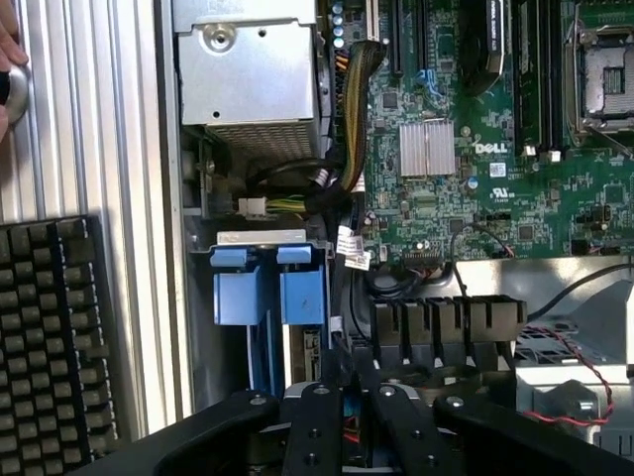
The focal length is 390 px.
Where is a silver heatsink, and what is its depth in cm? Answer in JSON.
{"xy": [428, 151], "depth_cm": 31.9}
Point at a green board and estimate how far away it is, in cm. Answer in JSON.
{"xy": [545, 197], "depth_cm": 32.6}
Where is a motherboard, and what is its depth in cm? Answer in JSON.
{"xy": [513, 148], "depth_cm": 32.4}
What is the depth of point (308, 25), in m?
0.181
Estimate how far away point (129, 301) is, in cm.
36.6
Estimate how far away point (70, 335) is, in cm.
33.6
